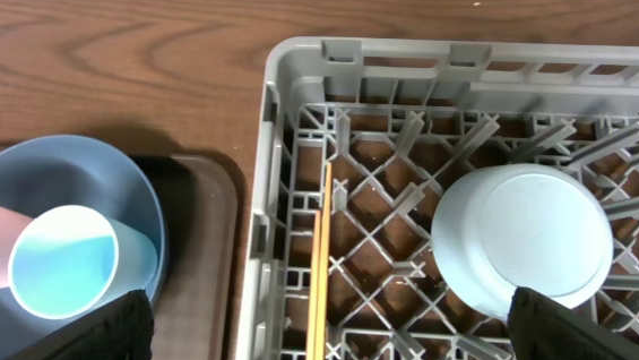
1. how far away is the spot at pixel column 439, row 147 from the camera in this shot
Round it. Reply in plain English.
Its depth is about 14 inches.
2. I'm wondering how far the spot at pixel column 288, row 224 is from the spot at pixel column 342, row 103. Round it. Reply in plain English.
~5 inches
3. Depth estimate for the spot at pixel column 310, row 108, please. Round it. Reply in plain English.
The spot at pixel column 310, row 108 sits about 14 inches away.
